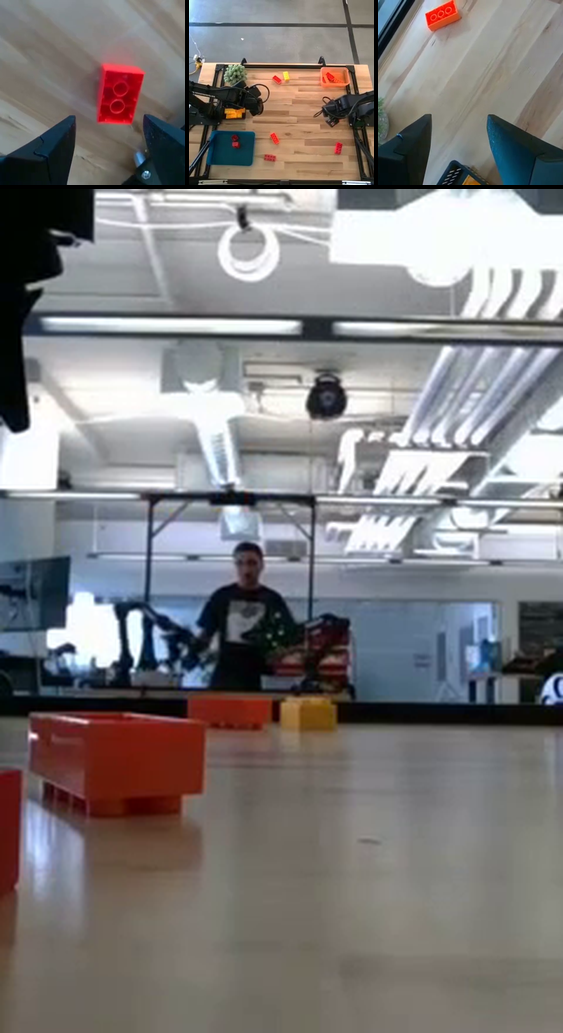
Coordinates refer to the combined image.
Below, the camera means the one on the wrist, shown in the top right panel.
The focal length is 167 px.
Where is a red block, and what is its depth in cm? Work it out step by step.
Location: (441, 14)
Edge pixels: (426, 22), (457, 8)
Size in the image = √((457 − 426)² + (22 − 8)²) = 34 px
Physical size ≈ 6.7 cm
Depth = focal length × physical size ÷ size in the image = 167 × 6.7 ÷ 34 = 32.9 cm
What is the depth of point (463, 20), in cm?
32.6
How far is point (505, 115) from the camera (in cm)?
26.9
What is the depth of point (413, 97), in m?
0.341
